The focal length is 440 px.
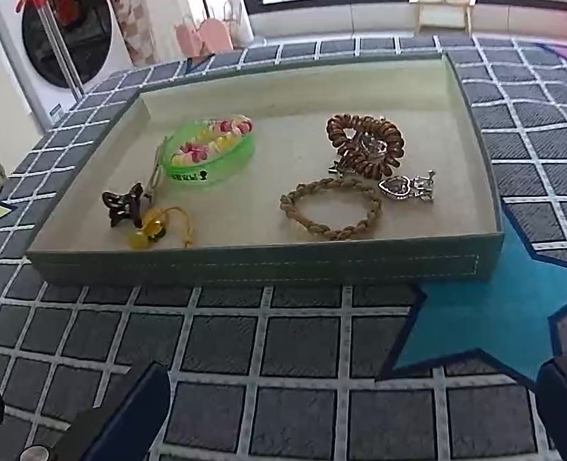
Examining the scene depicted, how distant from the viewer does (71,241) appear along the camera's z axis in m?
0.304

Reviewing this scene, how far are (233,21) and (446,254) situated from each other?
6.546ft

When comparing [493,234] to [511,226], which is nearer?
[493,234]

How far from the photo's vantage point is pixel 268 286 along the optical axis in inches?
9.26

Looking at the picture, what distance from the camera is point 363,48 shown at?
0.433 meters

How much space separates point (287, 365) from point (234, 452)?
5.0 centimetres

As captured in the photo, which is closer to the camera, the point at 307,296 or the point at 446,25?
the point at 307,296

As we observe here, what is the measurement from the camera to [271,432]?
0.587ft

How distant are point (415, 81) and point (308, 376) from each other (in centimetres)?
26.0

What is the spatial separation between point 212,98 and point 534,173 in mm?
280

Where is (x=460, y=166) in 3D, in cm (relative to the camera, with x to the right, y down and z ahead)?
(11.8, -4.4, 27.3)

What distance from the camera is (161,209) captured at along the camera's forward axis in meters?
0.293

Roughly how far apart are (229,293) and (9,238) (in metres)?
0.243

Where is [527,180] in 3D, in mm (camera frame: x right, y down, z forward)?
(158, -34, 251)

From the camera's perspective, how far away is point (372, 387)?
0.183 metres

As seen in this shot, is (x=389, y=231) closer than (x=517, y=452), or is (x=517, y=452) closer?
(x=517, y=452)

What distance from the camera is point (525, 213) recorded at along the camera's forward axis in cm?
23.2

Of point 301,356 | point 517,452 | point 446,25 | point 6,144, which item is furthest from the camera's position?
point 446,25

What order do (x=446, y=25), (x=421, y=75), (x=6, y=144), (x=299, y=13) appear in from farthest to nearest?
(x=299, y=13), (x=446, y=25), (x=6, y=144), (x=421, y=75)

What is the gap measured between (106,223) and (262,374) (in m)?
0.180

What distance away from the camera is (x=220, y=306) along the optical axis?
23.6cm

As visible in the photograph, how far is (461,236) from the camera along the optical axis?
0.611 ft

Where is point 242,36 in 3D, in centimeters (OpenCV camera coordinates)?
(-22.1, -93.1, 195.5)
